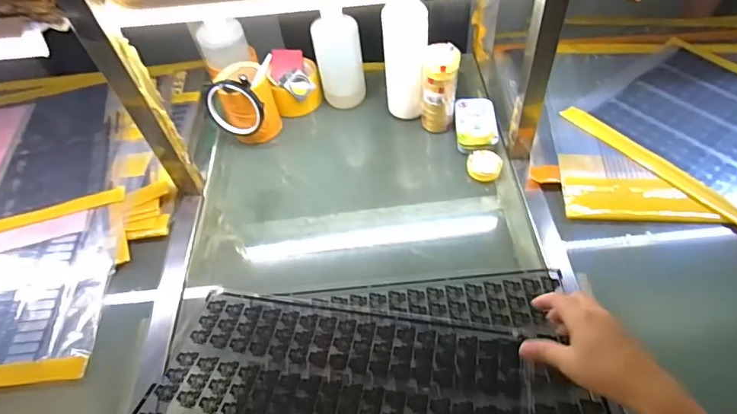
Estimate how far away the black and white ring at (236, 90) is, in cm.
70.5
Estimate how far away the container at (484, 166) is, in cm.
69.1
